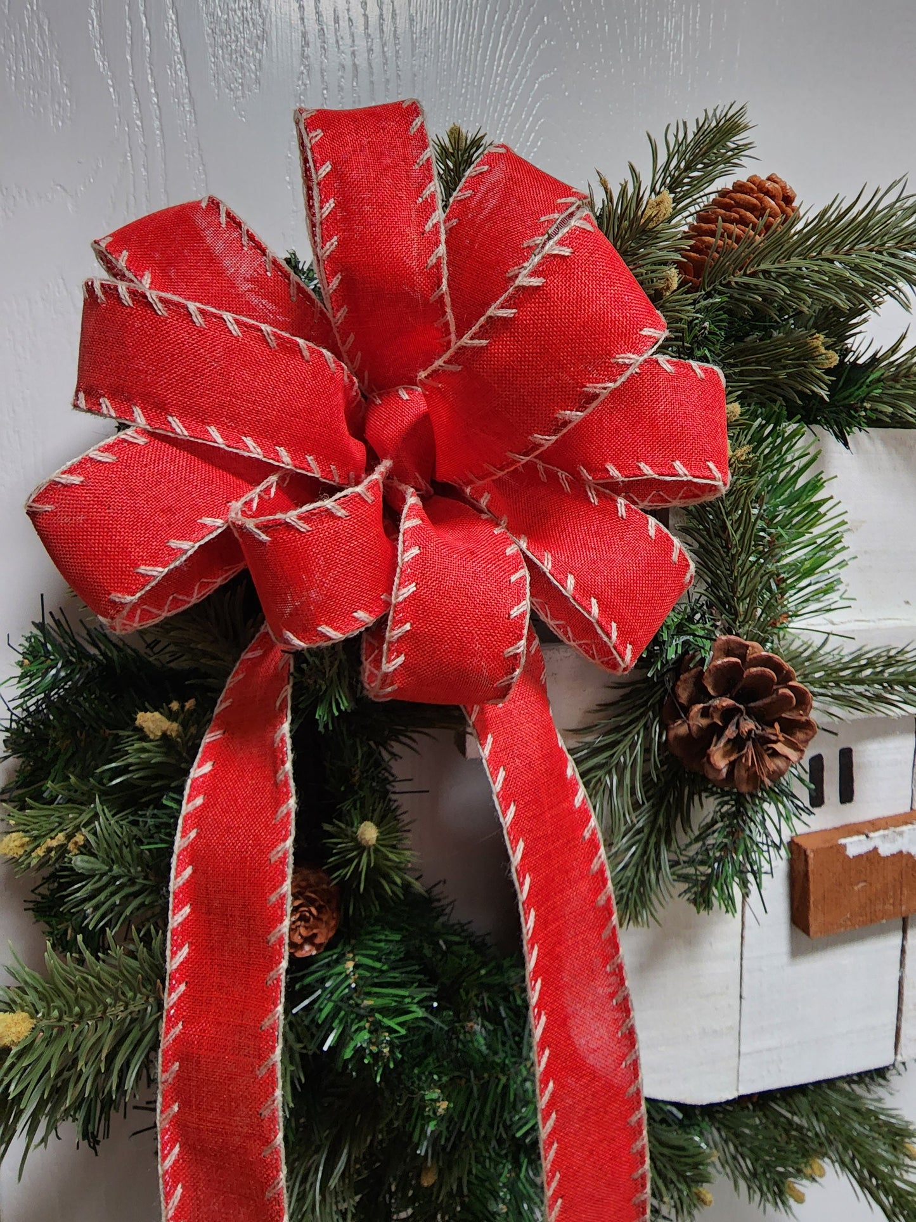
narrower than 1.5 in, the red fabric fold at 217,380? No.
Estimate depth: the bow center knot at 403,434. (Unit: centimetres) 43.1 cm from the camera.
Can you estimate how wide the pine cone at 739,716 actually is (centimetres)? Just about 6.8 cm.
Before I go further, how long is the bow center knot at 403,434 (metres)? around 0.047 m
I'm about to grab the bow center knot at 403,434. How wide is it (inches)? I'd say 1.1 in.
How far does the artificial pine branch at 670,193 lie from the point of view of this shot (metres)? 0.509 m or so.
